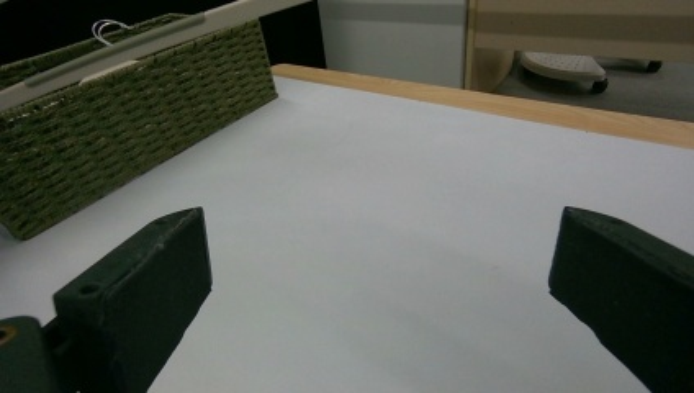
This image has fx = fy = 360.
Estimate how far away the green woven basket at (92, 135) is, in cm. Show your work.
True size ≈ 11.3 cm
Opposite edges: (111, 74), (147, 169)
Apparent size = √((147 - 111)² + (169 - 74)²) = 102 px
Distance from the camera = focal length · true size / apparent size = 360 · 11.3 / 102 = 39.9 cm
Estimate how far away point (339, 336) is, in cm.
23.7
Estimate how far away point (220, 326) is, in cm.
25.5
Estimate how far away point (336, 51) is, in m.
1.774
